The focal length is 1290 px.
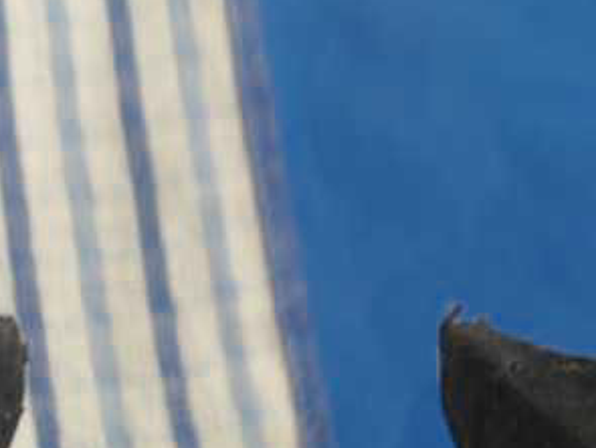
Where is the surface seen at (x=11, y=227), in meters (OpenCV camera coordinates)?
(-0.057, 0.001, 0.255)

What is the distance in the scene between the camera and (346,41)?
0.926 ft

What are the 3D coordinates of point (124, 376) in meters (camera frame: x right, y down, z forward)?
(-0.034, 0.030, 0.250)

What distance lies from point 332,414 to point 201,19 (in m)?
0.089

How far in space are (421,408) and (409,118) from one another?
0.063m

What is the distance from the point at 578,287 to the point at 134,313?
94 mm

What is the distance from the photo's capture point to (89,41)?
270 mm

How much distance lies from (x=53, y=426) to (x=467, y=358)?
0.122m

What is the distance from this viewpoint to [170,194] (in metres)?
0.263

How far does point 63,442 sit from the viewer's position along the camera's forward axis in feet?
0.799

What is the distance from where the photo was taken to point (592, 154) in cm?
28.5

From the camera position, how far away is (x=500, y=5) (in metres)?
0.293

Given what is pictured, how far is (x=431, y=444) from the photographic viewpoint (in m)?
0.257

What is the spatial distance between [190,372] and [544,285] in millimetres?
77

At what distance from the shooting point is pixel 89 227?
25.8 cm

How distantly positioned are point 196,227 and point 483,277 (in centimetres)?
6.1

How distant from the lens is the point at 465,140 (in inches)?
11.03

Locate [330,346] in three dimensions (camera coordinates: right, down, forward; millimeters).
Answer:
(7, 25, 259)
